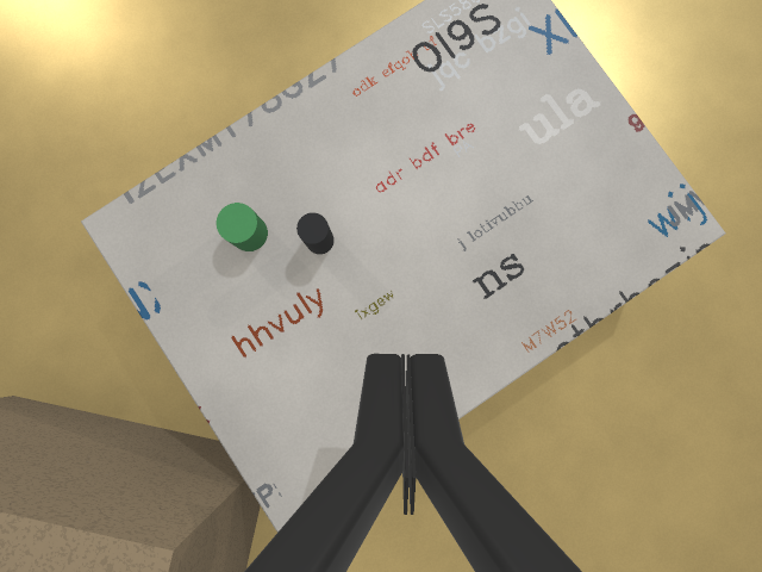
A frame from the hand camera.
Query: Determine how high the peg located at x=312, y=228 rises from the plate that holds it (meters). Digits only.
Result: 0.020
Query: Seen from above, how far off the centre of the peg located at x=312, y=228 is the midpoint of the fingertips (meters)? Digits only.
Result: 0.049
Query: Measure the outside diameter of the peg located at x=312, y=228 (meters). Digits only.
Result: 0.010
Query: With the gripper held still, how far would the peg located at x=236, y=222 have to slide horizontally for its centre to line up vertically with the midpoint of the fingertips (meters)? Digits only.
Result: 0.067
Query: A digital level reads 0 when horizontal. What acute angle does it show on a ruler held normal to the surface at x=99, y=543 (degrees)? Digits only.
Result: 90
